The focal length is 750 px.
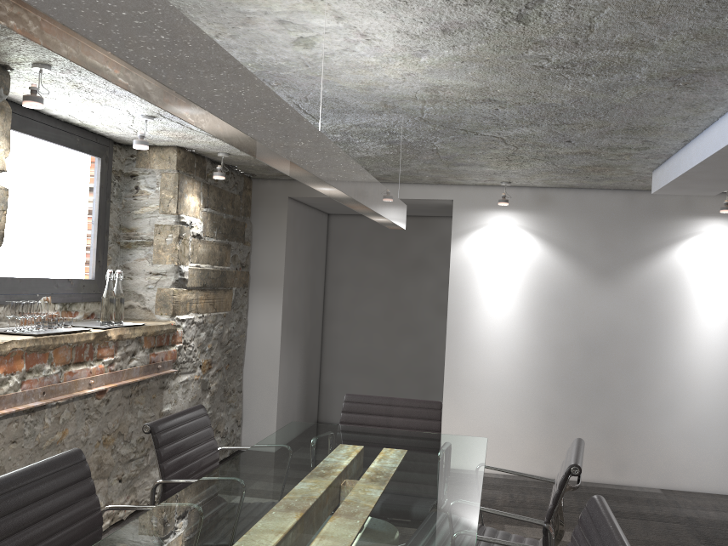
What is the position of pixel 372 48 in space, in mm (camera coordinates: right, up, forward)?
(27, 741, 2503)

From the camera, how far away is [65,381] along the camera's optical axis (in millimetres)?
3503

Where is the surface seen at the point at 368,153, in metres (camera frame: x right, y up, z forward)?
(0.03, 0.72, 4.53)

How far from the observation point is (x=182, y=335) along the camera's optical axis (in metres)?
4.75

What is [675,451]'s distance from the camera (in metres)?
5.36

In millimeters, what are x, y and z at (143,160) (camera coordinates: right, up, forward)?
(-1360, 694, 4688)

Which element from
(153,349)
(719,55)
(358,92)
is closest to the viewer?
(719,55)

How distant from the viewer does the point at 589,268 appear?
5.50 metres

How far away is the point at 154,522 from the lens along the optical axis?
6.61 feet

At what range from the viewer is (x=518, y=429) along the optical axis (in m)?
5.57

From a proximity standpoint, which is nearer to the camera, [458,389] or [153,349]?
[153,349]

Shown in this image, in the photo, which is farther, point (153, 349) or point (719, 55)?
point (153, 349)

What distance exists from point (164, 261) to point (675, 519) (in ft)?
11.7

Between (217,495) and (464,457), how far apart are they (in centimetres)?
108

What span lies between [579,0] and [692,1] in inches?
11.3

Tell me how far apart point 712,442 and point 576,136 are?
2.86 m

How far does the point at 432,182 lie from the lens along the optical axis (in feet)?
18.5

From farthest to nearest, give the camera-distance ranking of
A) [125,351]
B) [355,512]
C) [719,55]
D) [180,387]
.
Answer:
[180,387], [125,351], [719,55], [355,512]

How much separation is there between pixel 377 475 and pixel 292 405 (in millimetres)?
3833

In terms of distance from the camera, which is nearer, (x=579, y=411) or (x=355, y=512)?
(x=355, y=512)

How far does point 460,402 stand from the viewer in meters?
5.65

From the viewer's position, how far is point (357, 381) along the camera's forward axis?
23.6 ft

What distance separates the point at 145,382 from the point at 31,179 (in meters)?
1.26
